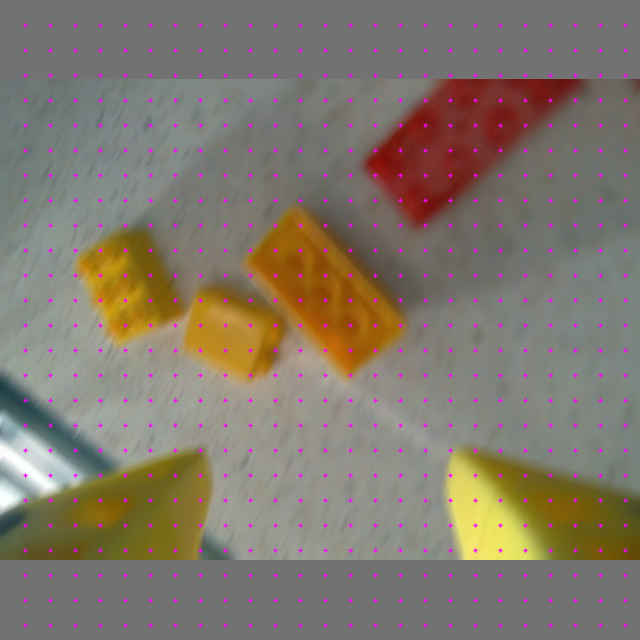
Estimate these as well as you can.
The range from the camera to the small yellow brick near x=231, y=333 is 7 inches.
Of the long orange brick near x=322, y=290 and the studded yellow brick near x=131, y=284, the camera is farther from the studded yellow brick.
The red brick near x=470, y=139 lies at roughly 5 inches from the camera.
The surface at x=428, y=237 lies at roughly 6 inches from the camera.
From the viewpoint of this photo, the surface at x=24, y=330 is 10 inches away.
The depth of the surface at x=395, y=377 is 7 inches.
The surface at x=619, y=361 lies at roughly 6 inches from the camera.
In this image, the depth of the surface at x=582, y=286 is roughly 6 inches.
